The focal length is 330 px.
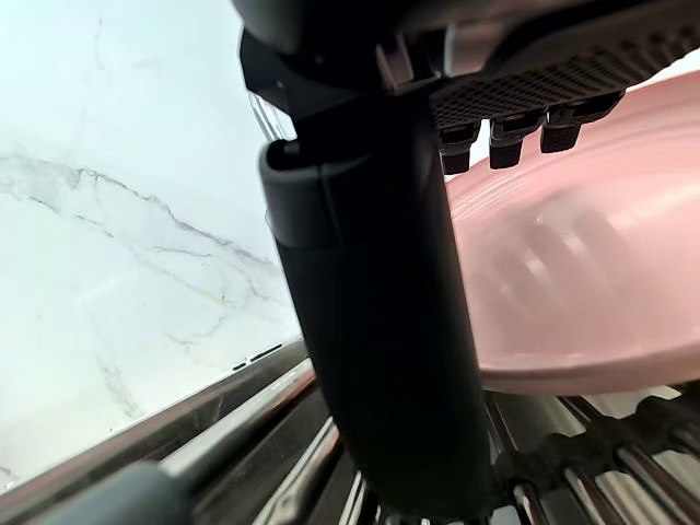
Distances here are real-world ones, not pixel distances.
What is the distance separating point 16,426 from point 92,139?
32.9 centimetres

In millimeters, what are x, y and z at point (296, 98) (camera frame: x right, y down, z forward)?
(-9, -24, 48)

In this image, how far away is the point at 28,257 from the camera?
1.179 feet

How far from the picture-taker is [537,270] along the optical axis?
141mm

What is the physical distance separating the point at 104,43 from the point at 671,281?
572mm

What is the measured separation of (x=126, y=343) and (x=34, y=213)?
0.177 meters

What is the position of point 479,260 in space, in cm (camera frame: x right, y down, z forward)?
(6.0, -0.2, 16.2)

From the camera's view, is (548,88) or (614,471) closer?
(548,88)

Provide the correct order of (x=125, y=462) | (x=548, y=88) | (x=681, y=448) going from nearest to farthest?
(x=548, y=88), (x=681, y=448), (x=125, y=462)

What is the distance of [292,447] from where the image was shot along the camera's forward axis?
0.246ft

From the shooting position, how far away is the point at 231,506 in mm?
77

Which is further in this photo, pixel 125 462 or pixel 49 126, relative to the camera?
pixel 49 126

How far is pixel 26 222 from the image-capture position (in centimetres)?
36.1

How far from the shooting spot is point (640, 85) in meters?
0.178

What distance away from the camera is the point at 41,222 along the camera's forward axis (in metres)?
0.365

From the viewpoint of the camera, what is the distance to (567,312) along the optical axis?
11.7 cm

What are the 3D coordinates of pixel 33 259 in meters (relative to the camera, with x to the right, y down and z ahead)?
(-0.361, -0.006, 0.360)

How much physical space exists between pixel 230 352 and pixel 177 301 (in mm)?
92

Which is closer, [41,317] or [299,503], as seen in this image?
[299,503]

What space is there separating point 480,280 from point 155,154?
42.1 centimetres

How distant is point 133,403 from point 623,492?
0.450 metres

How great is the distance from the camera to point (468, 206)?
196 mm

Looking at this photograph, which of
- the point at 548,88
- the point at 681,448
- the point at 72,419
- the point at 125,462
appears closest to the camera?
the point at 548,88
